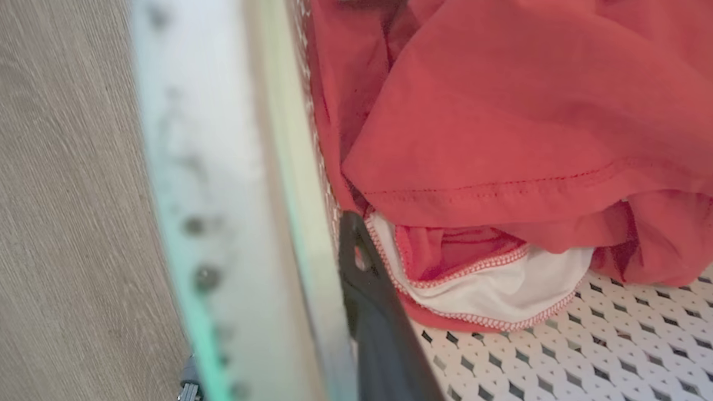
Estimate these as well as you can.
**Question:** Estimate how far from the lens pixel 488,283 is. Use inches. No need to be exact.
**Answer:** 6

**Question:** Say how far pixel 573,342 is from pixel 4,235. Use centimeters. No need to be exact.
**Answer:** 49

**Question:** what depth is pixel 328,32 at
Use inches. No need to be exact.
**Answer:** 5

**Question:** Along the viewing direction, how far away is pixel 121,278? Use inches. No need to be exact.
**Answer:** 16

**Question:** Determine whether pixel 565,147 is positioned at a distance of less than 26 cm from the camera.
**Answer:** Yes.

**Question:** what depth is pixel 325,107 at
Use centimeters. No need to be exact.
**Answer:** 14

